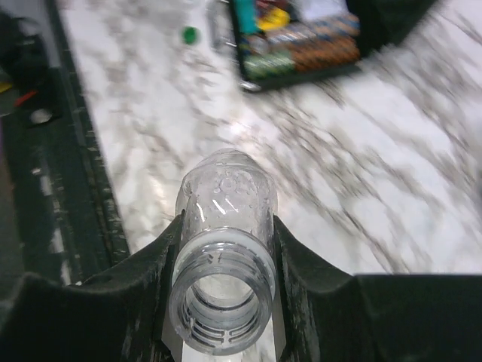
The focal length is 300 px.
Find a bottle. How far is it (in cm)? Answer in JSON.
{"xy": [230, 259], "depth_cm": 10.0}
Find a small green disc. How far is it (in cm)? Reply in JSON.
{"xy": [190, 33], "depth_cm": 52.0}
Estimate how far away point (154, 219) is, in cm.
43.9
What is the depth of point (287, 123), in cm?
46.0
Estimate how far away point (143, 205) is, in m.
0.447
